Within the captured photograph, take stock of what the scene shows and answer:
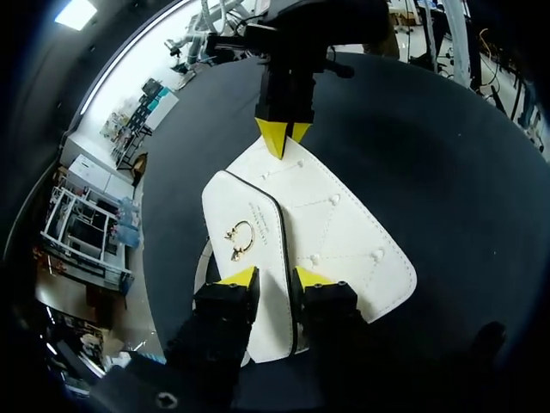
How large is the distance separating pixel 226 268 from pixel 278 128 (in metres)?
0.130

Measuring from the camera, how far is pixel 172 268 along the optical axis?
27.7 centimetres

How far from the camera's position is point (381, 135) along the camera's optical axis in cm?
17.4

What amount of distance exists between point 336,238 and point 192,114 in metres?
0.714

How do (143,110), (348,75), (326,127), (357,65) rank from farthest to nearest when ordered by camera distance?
(143,110) > (357,65) > (326,127) > (348,75)

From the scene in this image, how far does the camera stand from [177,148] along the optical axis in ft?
1.661

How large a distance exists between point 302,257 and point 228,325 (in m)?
0.069

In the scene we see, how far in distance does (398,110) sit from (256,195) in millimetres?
210

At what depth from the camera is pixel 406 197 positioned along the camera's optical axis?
13.9 cm

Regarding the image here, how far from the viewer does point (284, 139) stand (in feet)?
0.505

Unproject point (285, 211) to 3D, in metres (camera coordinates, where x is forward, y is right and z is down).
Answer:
(0.137, 0.008, 0.005)

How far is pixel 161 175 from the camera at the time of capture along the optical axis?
1.622ft

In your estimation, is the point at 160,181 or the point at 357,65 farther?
the point at 160,181

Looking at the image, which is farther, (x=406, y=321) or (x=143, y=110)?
(x=143, y=110)

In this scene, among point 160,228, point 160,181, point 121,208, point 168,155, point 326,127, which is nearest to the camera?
point 326,127

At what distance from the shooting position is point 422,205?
12.7cm

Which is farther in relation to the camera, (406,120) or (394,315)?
(406,120)

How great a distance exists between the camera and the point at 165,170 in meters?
0.484

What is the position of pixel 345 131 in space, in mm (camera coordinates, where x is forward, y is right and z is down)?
(203, 89, -92)

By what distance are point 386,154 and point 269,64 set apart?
0.146m

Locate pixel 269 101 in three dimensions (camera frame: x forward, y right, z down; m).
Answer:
(0.131, -0.004, -0.084)

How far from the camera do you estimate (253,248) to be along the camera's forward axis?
0.136 meters

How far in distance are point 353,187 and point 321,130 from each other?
0.097 m
